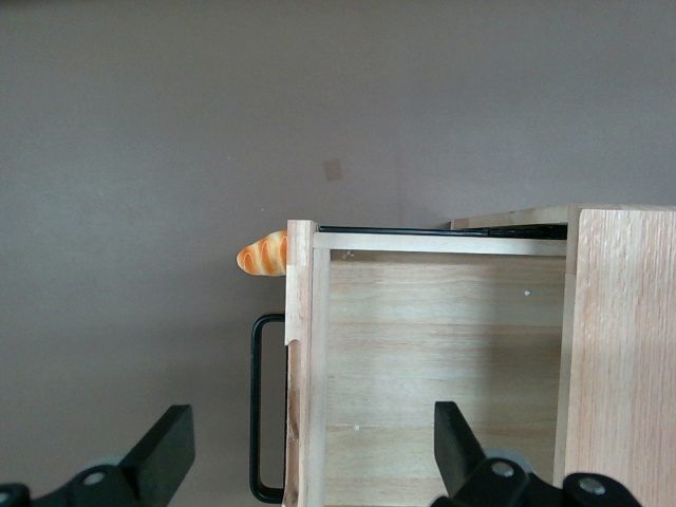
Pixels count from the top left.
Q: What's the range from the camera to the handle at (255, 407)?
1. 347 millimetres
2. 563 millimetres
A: 1. 347 millimetres
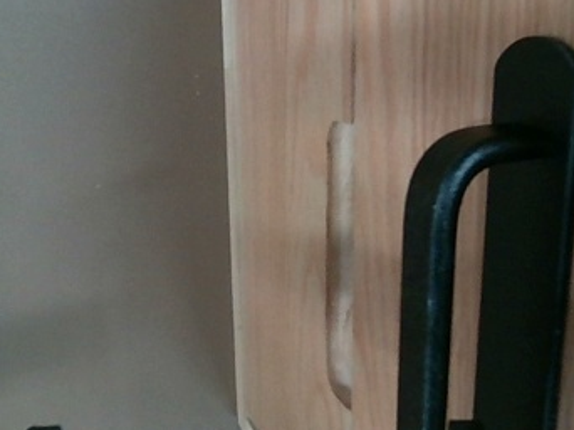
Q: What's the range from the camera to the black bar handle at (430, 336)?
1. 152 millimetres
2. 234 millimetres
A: 1. 152 millimetres
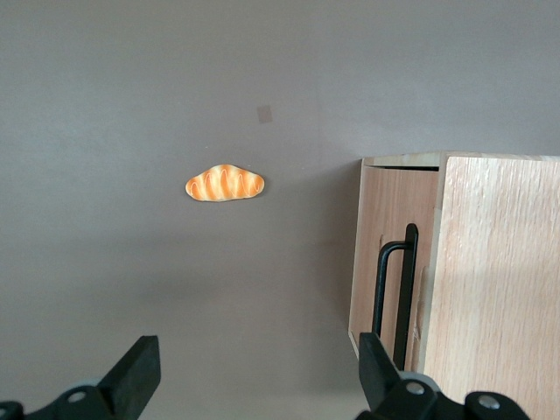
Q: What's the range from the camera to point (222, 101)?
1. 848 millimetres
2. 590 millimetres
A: 2. 590 millimetres
